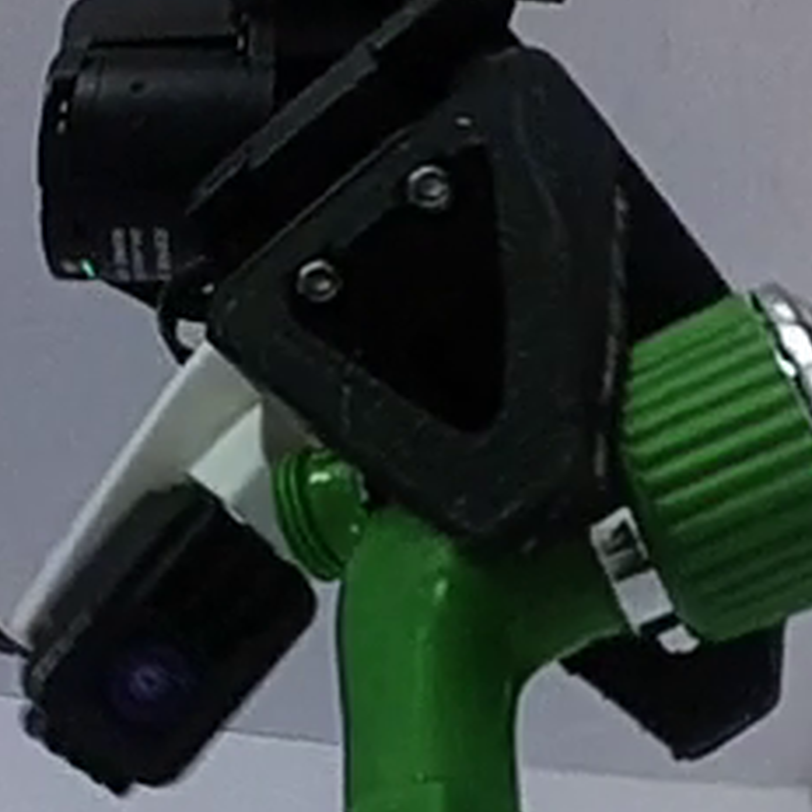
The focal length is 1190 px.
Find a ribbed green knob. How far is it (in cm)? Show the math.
Position in the image: (740, 509)
Edges: (672, 329), (785, 619)
Span in the image = √((785 − 672)² + (619 − 329)²) = 311 px
Actual span ≈ 3.6 cm
Depth = focal length × actual span ÷ span in the image = 1190 × 3.6 ÷ 311 = 13.8 cm
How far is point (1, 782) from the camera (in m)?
0.79
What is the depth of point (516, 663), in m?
0.13
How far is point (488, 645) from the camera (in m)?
0.12
